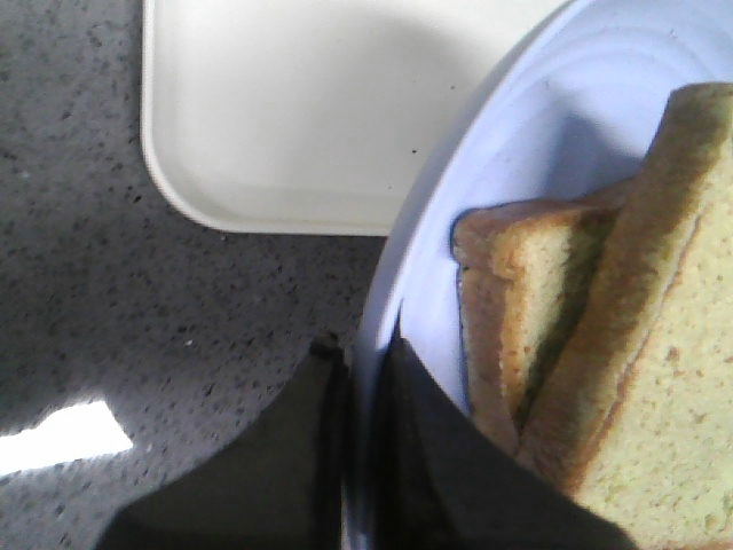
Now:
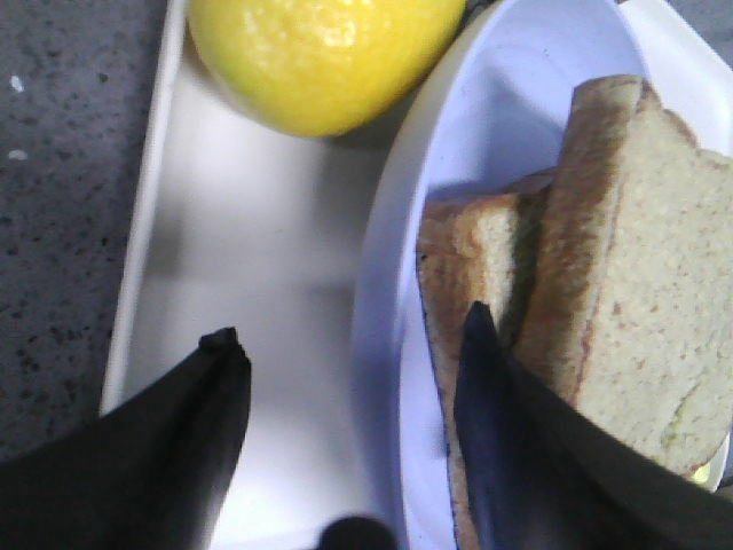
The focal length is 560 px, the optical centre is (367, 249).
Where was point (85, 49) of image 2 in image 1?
out of view
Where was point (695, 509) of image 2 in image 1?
on the gripper
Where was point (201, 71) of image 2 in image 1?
out of view
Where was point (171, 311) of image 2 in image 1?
[175, 25]
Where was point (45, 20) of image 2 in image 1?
out of view
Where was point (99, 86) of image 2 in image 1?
out of view
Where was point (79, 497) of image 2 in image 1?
on the gripper
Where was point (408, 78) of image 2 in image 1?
out of view
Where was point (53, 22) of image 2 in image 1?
out of view
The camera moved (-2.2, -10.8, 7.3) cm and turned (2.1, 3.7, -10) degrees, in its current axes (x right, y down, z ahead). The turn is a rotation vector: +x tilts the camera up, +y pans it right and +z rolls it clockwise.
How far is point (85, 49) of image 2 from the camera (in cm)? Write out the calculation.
Same point in image 1: out of view, so can't triangulate
Depth ~ 13.5 cm
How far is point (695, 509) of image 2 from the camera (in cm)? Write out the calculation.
Same point in image 1: it moves with the camera, so can't triangulate
Depth ~ 6.5 cm
